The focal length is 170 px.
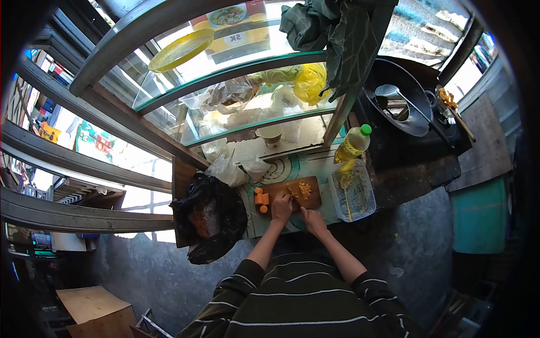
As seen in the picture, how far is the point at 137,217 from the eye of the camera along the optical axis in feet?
1.20

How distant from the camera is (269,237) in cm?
45.4

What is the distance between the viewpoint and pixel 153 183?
0.47 meters

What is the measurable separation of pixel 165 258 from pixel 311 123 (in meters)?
1.72

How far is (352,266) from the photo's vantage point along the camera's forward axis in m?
0.34

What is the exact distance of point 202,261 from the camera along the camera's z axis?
18.14 inches

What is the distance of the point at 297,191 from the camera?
598mm

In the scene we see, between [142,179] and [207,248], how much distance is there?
0.28 meters

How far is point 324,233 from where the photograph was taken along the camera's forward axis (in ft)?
1.56

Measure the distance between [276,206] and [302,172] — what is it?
0.18m

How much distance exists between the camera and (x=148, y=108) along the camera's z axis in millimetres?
266

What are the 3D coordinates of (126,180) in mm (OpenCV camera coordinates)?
(-401, 19, 390)

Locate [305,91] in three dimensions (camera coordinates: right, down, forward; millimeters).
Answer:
(113, -219, 415)

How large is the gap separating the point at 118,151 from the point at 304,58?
250.4cm

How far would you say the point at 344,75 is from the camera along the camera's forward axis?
0.647ft

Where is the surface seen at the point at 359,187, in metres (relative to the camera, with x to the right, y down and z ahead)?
(0.359, 0.052, 0.578)

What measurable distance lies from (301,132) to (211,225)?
0.46 meters
